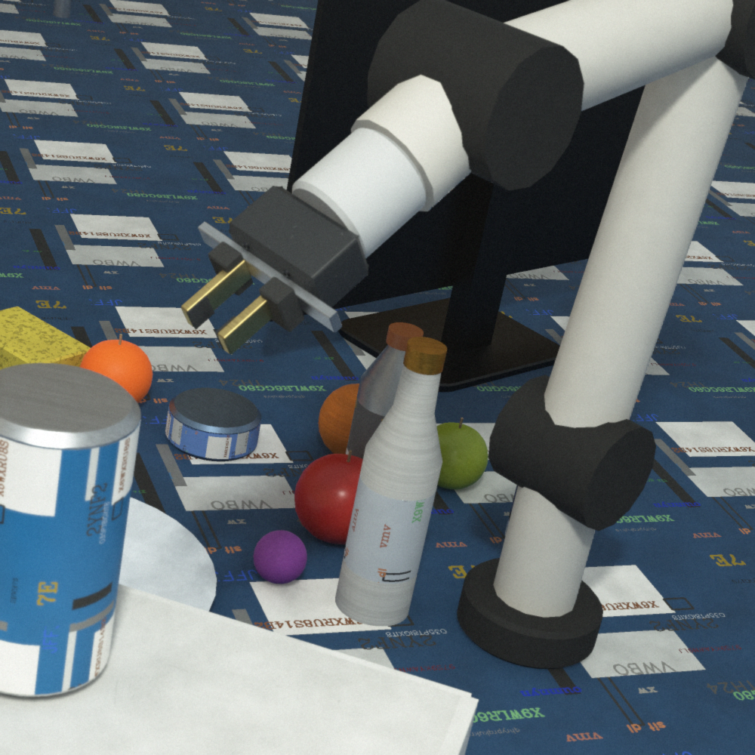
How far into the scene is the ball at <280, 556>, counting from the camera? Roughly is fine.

approximately 1.3 metres

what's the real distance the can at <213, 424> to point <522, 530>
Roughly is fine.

approximately 0.3 metres

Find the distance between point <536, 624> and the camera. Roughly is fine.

approximately 1.3 metres

